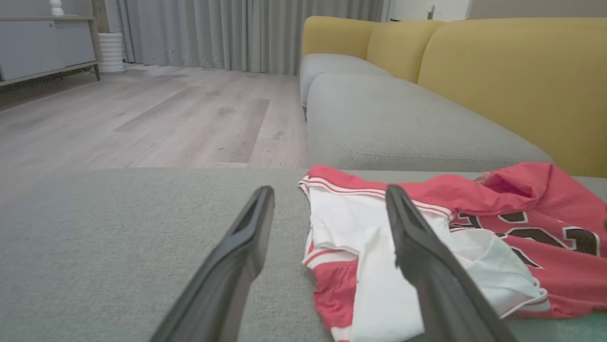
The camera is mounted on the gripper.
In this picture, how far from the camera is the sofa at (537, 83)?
0.75 metres
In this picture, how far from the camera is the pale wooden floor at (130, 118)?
1.69 metres
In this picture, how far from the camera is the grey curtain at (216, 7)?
3.18 metres
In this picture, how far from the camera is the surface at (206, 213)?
0.30 metres
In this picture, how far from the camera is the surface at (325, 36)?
2.56 metres
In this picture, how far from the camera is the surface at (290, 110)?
2.05 metres
